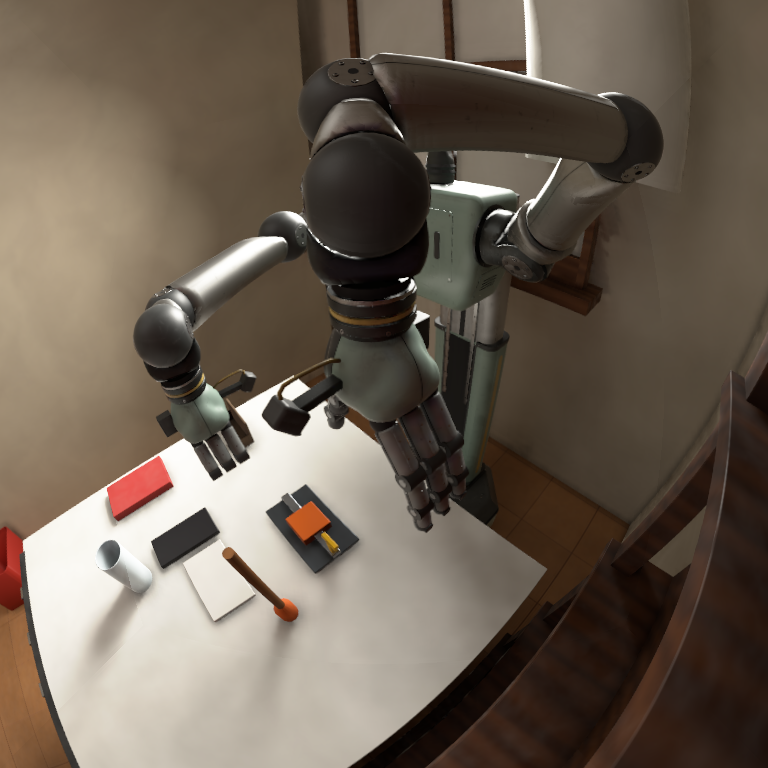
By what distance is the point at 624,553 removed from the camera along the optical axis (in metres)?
0.40

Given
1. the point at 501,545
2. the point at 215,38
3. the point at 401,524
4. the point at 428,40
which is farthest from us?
the point at 215,38

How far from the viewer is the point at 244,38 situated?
3.358ft

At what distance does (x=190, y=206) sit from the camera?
1.35 meters

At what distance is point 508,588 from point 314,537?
375mm

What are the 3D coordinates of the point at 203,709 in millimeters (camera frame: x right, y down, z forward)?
(-302, 545, 364)

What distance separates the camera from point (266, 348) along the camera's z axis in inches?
80.40

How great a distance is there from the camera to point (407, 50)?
952 mm

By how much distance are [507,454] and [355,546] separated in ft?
4.60

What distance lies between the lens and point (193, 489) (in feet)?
2.41

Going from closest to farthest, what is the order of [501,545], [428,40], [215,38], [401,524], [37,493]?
[501,545] → [401,524] → [428,40] → [215,38] → [37,493]

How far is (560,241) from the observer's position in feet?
1.52

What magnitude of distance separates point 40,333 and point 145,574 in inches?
52.30

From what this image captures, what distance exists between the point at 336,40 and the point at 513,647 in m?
2.54

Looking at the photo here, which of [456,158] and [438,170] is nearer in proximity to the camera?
[438,170]

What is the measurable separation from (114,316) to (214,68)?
1.25 metres

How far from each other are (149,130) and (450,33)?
4.149 feet

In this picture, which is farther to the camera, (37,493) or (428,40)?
(37,493)

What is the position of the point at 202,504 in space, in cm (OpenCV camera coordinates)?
(-41.0, 27.2, 70.4)

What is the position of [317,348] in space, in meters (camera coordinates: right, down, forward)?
(-0.440, -0.235, 2.328)

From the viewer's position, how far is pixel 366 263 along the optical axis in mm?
206

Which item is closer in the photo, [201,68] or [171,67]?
[171,67]

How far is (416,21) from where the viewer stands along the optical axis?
2.759 ft
